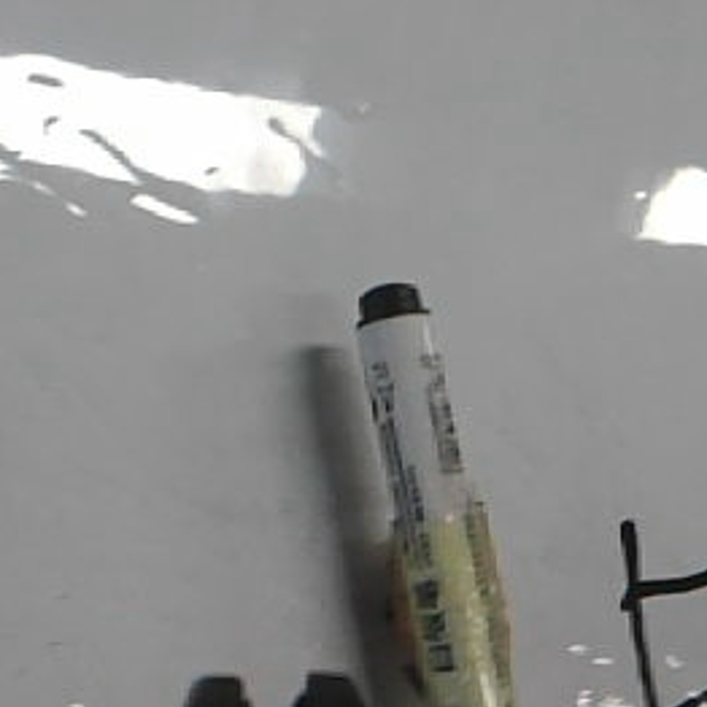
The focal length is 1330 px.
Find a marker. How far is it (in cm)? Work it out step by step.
Location: (449, 570)
Endpoints: (409, 608), (499, 590)
Size in pixels = sqrt((499 - 409)^2 + (608 - 590)^2) = 92 px
True size ≈ 1.9 cm
Distance from the camera = focal length * true size / size in pixels = 1330 * 1.9 / 92 = 27.5 cm
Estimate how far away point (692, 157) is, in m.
0.349
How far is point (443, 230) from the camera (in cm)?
30.2
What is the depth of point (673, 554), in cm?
32.0
